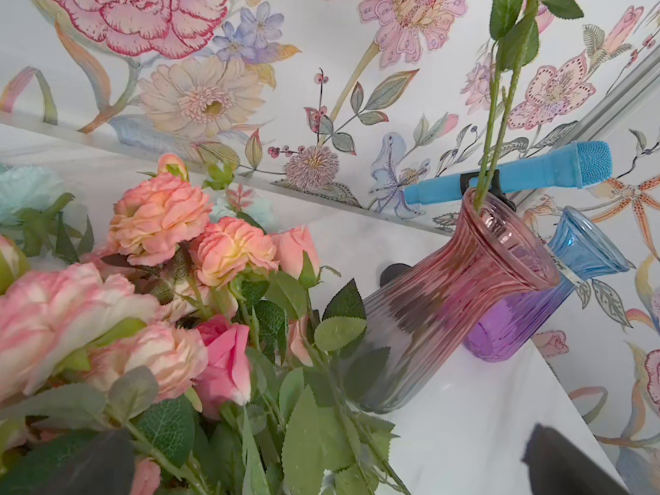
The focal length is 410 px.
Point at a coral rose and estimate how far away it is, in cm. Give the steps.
Pixel: (164, 209)
Edges: (131, 189), (177, 246)
Size in the image = sqrt((177 - 131)^2 + (246 - 189)^2) = 73 px
Actual size: about 4.7 cm
Distance from the camera = focal length * actual size / size in the image = 410 * 4.7 / 73 = 26.4 cm
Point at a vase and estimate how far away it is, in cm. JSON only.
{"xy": [496, 263], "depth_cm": 30.4}
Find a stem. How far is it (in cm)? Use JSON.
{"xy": [374, 48], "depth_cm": 51.2}
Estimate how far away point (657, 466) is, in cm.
63.5
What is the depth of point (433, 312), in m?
0.353
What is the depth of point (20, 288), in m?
0.142
